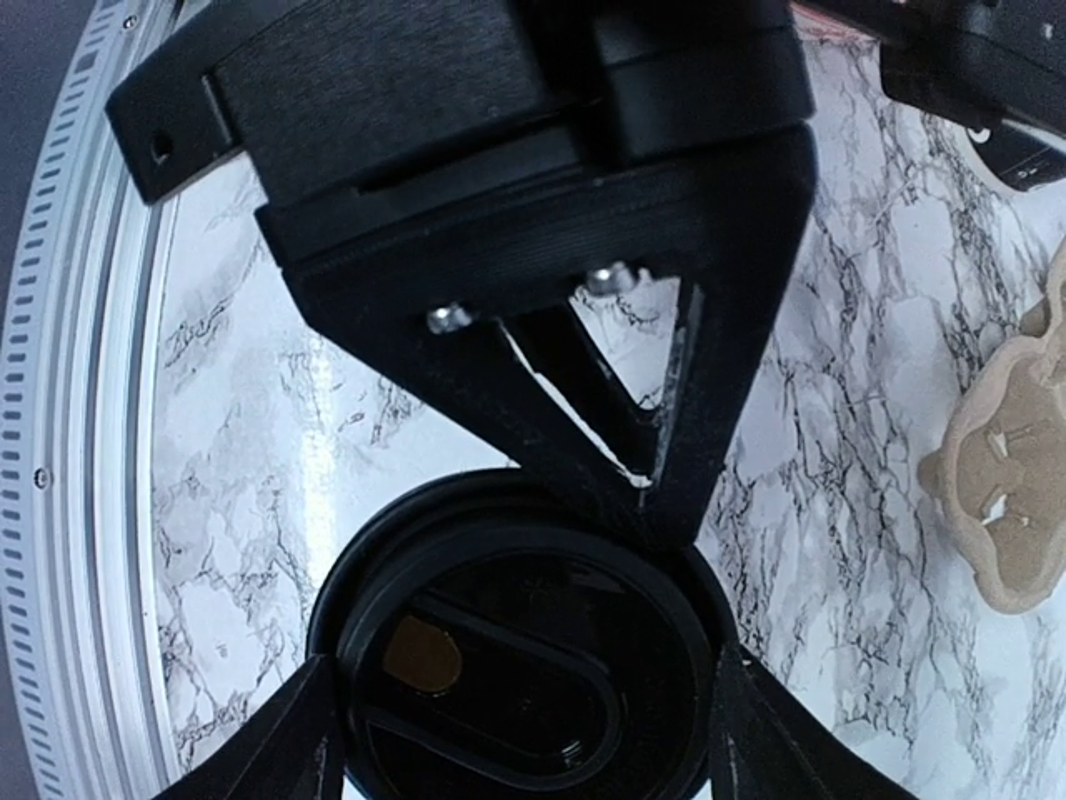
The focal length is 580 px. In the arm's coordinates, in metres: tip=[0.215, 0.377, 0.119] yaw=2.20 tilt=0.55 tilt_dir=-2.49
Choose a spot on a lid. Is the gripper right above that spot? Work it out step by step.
Lid: pixel (518, 665)
Where the gripper would land: (525, 673)
Error right in the image ≈ -0.001 m
Error up in the image ≈ 0.002 m
Image right, in the arm's axes = (cos(yaw), sin(yaw)) = (cos(2.20), sin(2.20)) = (-0.589, 0.808)
Image up, in the arm's axes = (-sin(yaw), cos(yaw)) = (-0.808, -0.589)
Move = error right × image right + error up × image up = -0.001 × (-0.589, 0.808) + 0.002 × (-0.808, -0.589) = (-0.001, -0.002) m
New position = tip + move = (0.215, 0.377) + (-0.001, -0.002) = (0.214, 0.375) m
Length of the move = √((-0.001)² + (-0.002)²) = 0.002 m
Lined up (within 0.02 m)? 0.002 < 0.02, so yes
